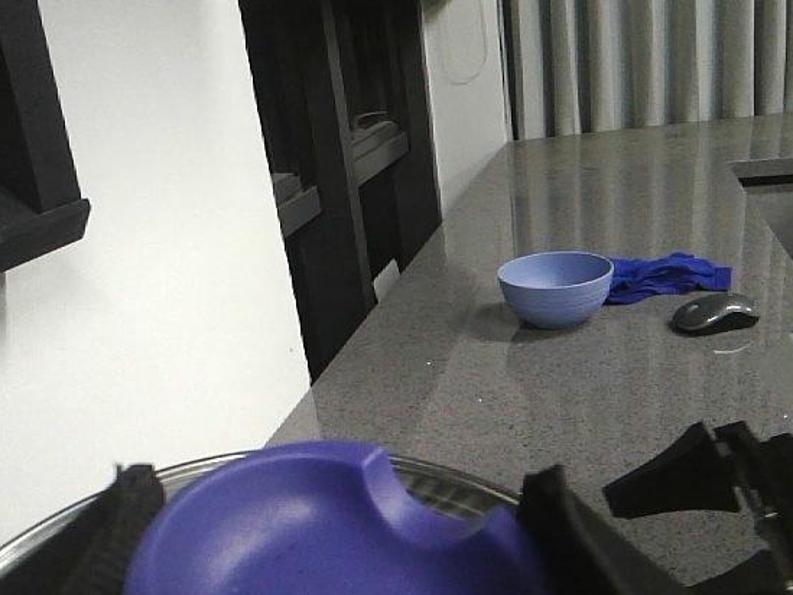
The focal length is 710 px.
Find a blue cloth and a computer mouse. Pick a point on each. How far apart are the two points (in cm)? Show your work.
Blue cloth: pixel (669, 273), depth: about 97.9 cm
Computer mouse: pixel (715, 309), depth: about 84.4 cm
Offset in the image plane: about 5.1 cm
Depth offset = 97.9 - 84.4 = 13.5 cm
Total distance = sqrt(offset in the image plane^2 + depth offset^2) = sqrt(5.1^2 + 13.5^2) = 14.4 cm
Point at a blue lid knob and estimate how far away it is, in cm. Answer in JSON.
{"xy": [341, 579], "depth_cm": 9.2}
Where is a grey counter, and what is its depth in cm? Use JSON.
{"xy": [575, 392], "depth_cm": 76.8}
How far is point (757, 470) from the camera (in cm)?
39.9
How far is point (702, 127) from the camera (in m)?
2.12
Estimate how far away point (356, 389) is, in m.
0.84
